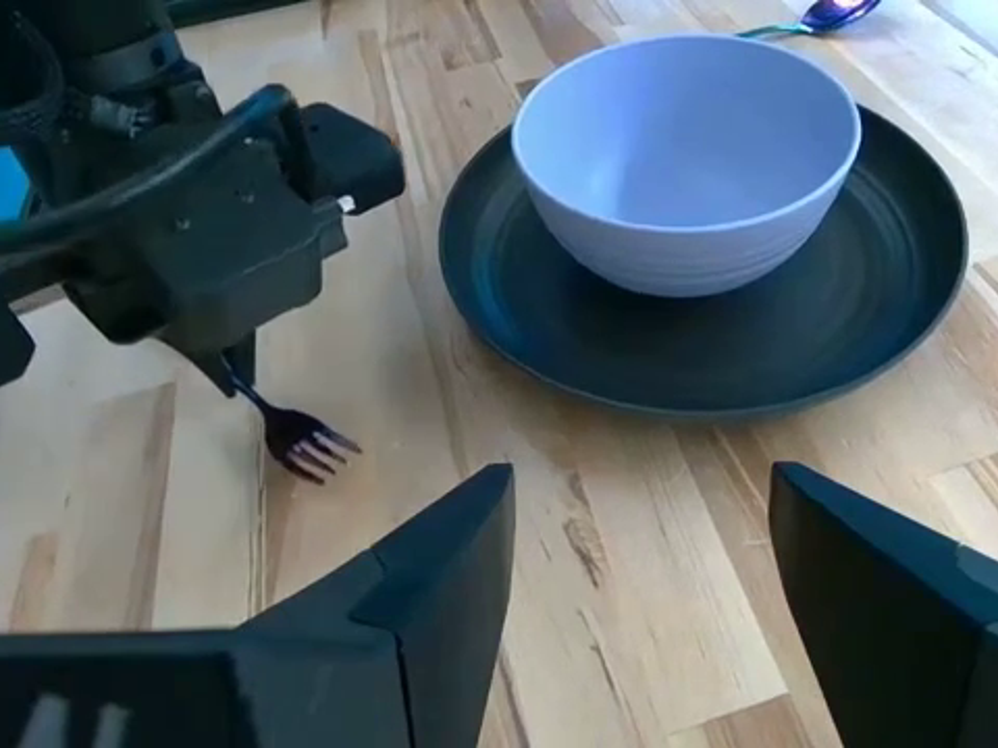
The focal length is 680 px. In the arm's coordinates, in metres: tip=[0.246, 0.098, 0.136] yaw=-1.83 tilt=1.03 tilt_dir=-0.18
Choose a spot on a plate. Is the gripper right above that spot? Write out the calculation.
Plate: at (751, 352)
Spot straight below the gripper: (674, 715)
Offset right in the picture ≈ 0.046 m
Offset up in the picture ≈ 0.151 m
Picture right, in the arm's axes = (cos(yaw), sin(yaw)) = (cos(-1.83), sin(-1.83)) = (-0.256, -0.967)
Picture up, in the arm's axes = (-sin(yaw), cos(yaw)) = (0.967, -0.256)
Move = offset right × picture right + offset up × picture up = 0.046 × (-0.256, -0.967) + 0.151 × (0.967, -0.256) = (0.134, -0.083) m
Target = tip + move = (0.246, 0.098) + (0.134, -0.083) = (0.380, 0.015) m
Length of the move = √(0.134² + (-0.083)²) = 0.158 m
Lined up (within 0.02 m)? 0.158 ≥ 0.02, so no
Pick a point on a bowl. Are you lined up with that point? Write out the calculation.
Bowl: at (687, 134)
Spot straight below the gripper: (674, 715)
Offset right in the picture ≈ 0.028 m
Offset up in the picture ≈ 0.274 m
Picture right, in the arm's axes = (cos(yaw), sin(yaw)) = (cos(-1.83), sin(-1.83)) = (-0.256, -0.967)
Picture up, in the arm's axes = (-sin(yaw), cos(yaw)) = (0.967, -0.256)
Move = offset right × picture right + offset up × picture up = 0.028 × (-0.256, -0.967) + 0.274 × (0.967, -0.256) = (0.258, -0.097) m
Target = tip + move = (0.246, 0.098) + (0.258, -0.097) = (0.504, 0.001) m
Length of the move = √(0.258² + (-0.097)²) = 0.276 m
Lined up (within 0.02 m)? 0.276 ≥ 0.02, so no
